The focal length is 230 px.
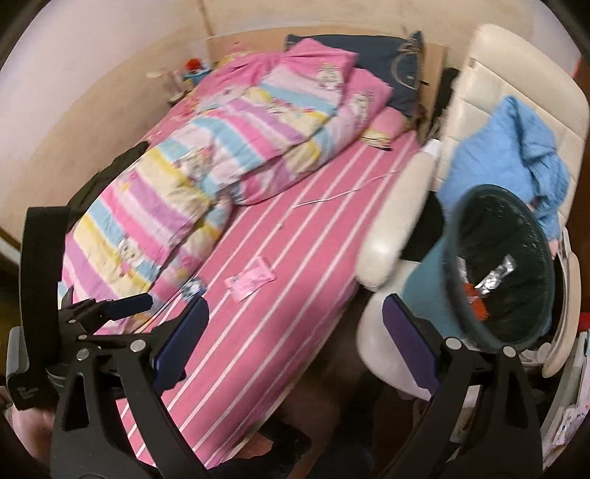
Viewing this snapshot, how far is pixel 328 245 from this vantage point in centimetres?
59.8

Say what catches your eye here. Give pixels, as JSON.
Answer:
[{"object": "white chair", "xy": [490, 84]}]

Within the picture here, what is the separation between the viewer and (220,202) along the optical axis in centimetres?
64.0

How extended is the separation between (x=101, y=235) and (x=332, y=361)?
1005 millimetres

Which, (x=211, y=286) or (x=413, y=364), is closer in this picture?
(x=413, y=364)

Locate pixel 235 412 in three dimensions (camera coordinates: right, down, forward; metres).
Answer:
(-0.156, 0.452, 0.442)

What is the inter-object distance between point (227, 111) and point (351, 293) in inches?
28.28

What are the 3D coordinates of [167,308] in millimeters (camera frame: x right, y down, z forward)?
(-387, 217, 591)

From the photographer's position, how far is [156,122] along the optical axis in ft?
4.808

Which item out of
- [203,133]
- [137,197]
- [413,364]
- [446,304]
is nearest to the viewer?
[413,364]

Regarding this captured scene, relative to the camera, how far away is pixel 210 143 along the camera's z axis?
0.587m

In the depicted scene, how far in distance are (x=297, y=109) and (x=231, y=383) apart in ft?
2.765

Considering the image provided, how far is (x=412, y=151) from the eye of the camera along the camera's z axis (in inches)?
28.90

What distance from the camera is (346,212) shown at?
2.084 feet

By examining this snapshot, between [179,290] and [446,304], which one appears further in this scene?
[179,290]

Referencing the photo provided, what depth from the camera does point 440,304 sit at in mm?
291

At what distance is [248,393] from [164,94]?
6.747 feet

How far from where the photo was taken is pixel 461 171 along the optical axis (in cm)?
38.8
